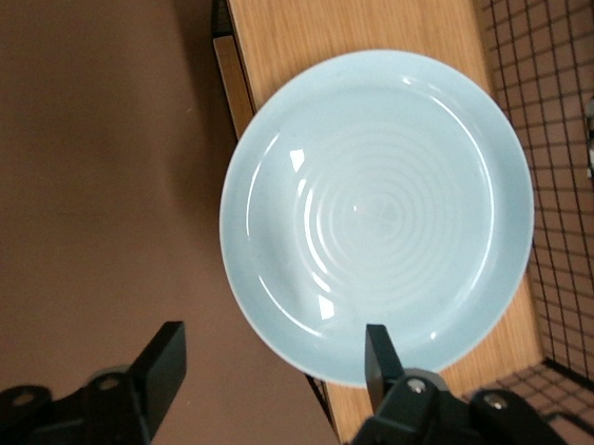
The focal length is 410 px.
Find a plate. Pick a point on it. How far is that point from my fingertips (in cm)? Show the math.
Where the fingertips would meet: pixel (278, 342), depth ≈ 16.4 cm
Plate: pixel (377, 199), depth ≈ 23.9 cm
Forward = object depth − fingertip depth = 23.9 − 16.4 = 7.5 cm
Right of the fingertips ≈ 5.3 cm
Down from the fingertips ≈ -5.6 cm
Distance = √(forward² + right² + down²) = √(7.5² + 5.3² + (-5.6)²) = 10.8 cm
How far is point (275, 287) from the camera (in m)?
0.225
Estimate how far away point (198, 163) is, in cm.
36.7
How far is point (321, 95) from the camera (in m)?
0.221
